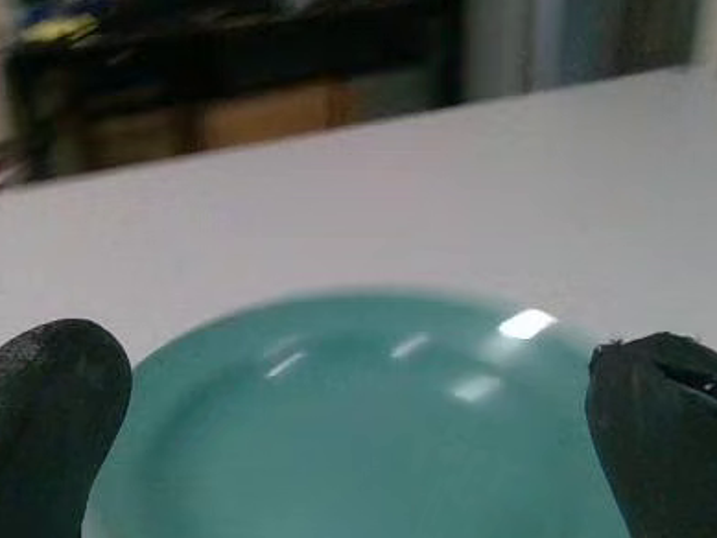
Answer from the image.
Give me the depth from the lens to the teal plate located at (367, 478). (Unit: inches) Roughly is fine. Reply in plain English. The z-distance from the camera to the teal plate located at (367, 478) is 11 in.
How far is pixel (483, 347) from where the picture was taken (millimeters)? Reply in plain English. The range from the camera to pixel (483, 347) is 346 mm.
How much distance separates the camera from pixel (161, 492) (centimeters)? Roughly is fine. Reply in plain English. Measured from the camera, pixel (161, 492) is 27 cm away.
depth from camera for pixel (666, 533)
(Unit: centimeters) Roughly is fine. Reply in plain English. The camera sees pixel (666, 533) at a depth of 8 cm.
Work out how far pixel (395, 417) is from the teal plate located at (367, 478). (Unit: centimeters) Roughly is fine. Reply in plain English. The real-world distance between pixel (395, 417) and the teal plate located at (367, 478) is approximately 4 cm.
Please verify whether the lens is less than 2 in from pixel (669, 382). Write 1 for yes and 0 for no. 0
